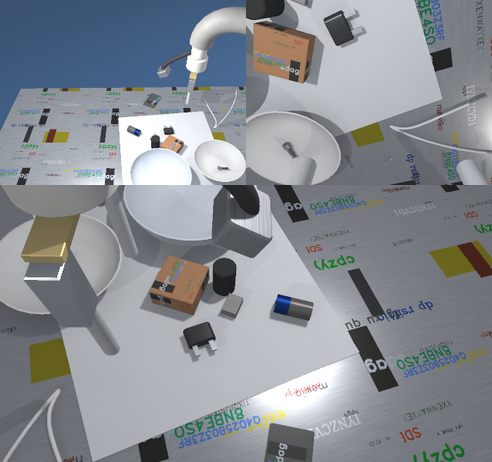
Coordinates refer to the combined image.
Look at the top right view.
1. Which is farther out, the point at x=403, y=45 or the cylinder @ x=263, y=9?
The point at x=403, y=45.
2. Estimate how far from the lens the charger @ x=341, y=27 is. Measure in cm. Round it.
22 centimetres.
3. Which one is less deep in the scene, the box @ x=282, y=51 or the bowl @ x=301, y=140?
The box.
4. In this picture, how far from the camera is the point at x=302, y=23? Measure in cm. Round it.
23 centimetres.
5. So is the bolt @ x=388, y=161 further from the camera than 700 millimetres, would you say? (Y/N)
N.
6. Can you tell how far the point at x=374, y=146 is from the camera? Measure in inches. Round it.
13 inches.
